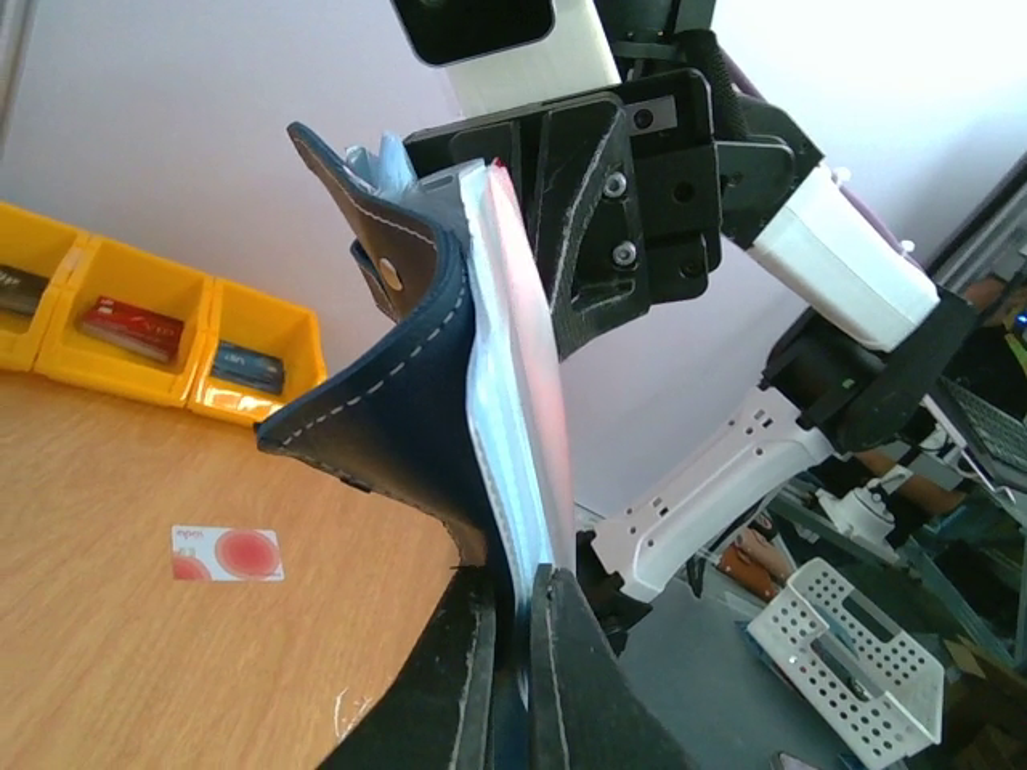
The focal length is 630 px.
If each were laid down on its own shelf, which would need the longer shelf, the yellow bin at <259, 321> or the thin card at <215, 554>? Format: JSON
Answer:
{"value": "the yellow bin"}
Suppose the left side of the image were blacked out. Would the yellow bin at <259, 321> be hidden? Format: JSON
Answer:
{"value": "yes"}
